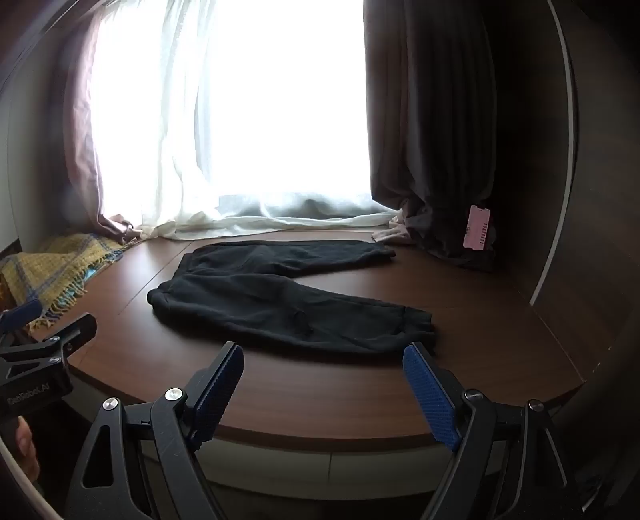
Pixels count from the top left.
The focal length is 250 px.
Q1. what's the real distance pixel [268, 427] to pixel [376, 369]
Measure in inches. Digits only.
A1. 6.5

Q2. what's the real distance pixel [358, 312] to pixel [125, 289]
Measure in inches. Digits only.
A2. 22.0

Q3. what's the real distance pixel [352, 115] to pixel [211, 262]
Measure in inches. Digits only.
A3. 23.7

Q4. Is it pixel [376, 369] or pixel [268, 427] that's closer to the camera?
A4. pixel [268, 427]

Q5. Is pixel [358, 312] farther from the camera than pixel [352, 115], or is it the other way around?
A5. pixel [352, 115]

Q6. what is distance of pixel [211, 262] to the camera
Measure in inches. Digits only.
A6. 22.0

Q7. distance from camera to pixel [125, 289]? Measure in inches. Digits only.
A7. 18.3

Q8. How far off is pixel [449, 270] from whoever took this picture? Measure in inches. Digits only.
A8. 23.2

